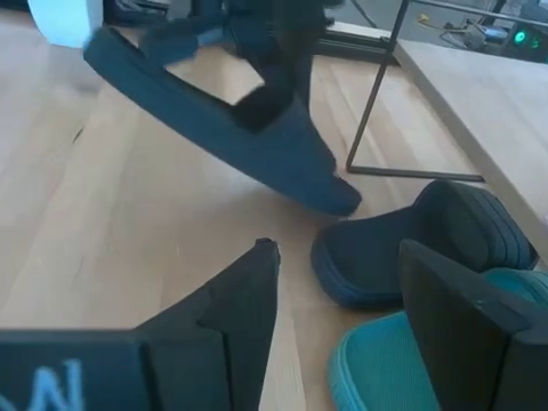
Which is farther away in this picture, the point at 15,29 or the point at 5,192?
point at 15,29
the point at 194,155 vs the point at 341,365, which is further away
point at 194,155
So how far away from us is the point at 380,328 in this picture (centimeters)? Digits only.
24.7
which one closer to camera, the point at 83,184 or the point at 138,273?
point at 138,273
